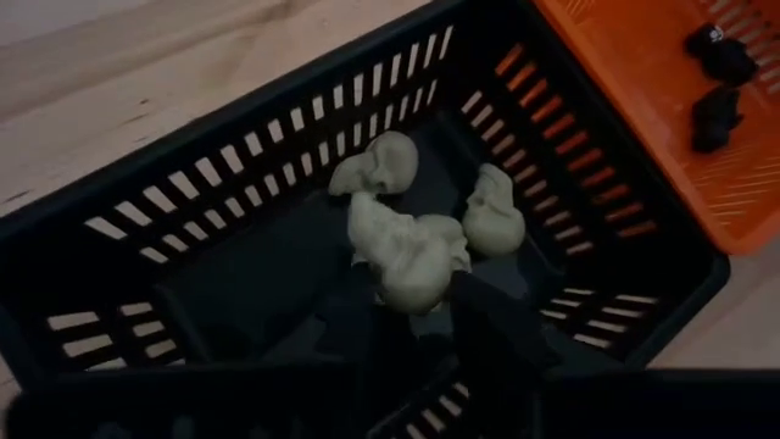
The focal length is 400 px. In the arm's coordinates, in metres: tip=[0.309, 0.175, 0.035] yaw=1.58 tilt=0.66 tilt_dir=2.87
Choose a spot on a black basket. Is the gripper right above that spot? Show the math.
Black basket: pixel (168, 262)
Where the gripper would land: (429, 291)
Error right in the picture ≈ -0.077 m
Error up in the picture ≈ 0.011 m
Picture right, in the arm's axes = (cos(yaw), sin(yaw)) = (cos(1.58), sin(1.58)) = (-0.009, 1.000)
Picture up, in the arm's axes = (-sin(yaw), cos(yaw)) = (-1.000, -0.009)
Move = error right · picture right + error up · picture up = -0.077 · (-0.009, 1.000) + 0.011 · (-1.000, -0.009) = (-0.010, -0.077) m
Target = tip + move = (0.309, 0.175) + (-0.010, -0.077) = (0.299, 0.098) m
Distance to move = √((-0.010)² + (-0.077)²) = 0.078 m
Lined up (within 0.02 m)? 0.078 ≥ 0.02, so no
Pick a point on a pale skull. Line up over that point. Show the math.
Pale skull: pixel (378, 171)
Where the gripper would land: (429, 291)
Error right in the picture ≈ -0.012 m
Error up in the picture ≈ 0.043 m
Picture right, in the arm's axes = (cos(yaw), sin(yaw)) = (cos(1.58), sin(1.58)) = (-0.009, 1.000)
Picture up, in the arm's axes = (-sin(yaw), cos(yaw)) = (-1.000, -0.009)
Move = error right · picture right + error up · picture up = -0.012 · (-0.009, 1.000) + 0.043 · (-1.000, -0.009) = (-0.043, -0.012) m
Target = tip + move = (0.309, 0.175) + (-0.043, -0.012) = (0.266, 0.163) m
Distance to move = √((-0.043)² + (-0.012)²) = 0.045 m
Lined up before moving (within 0.02 m)? 0.045 ≥ 0.02, so no
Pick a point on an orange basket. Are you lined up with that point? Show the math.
Orange basket: pixel (624, 35)
Where the gripper would land: (429, 291)
Error right in the picture ≈ 0.113 m
Error up in the picture ≈ 0.132 m
Picture right, in the arm's axes = (cos(yaw), sin(yaw)) = (cos(1.58), sin(1.58)) = (-0.009, 1.000)
Picture up, in the arm's axes = (-sin(yaw), cos(yaw)) = (-1.000, -0.009)
Move = error right · picture right + error up · picture up = 0.113 · (-0.009, 1.000) + 0.132 · (-1.000, -0.009) = (-0.133, 0.112) m
Target = tip + move = (0.309, 0.175) + (-0.133, 0.112) = (0.176, 0.287) m
Distance to move = √((-0.133)² + 0.112²) = 0.174 m
Lined up (within 0.02 m)? 0.174 ≥ 0.02, so no
